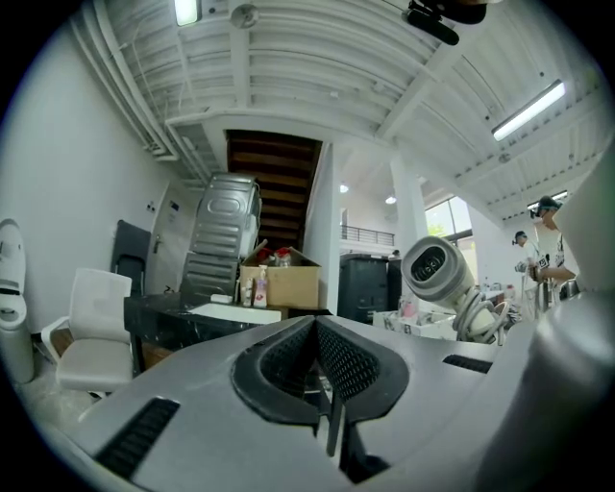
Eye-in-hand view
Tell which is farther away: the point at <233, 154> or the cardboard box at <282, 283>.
the point at <233, 154>

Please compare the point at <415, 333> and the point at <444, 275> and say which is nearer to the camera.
the point at <444, 275>

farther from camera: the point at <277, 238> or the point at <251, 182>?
the point at <277, 238>

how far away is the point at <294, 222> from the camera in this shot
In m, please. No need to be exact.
2.7 m

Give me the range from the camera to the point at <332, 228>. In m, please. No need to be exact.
1.4 m

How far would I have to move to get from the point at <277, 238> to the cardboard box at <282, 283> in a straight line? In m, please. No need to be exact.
2.0 m

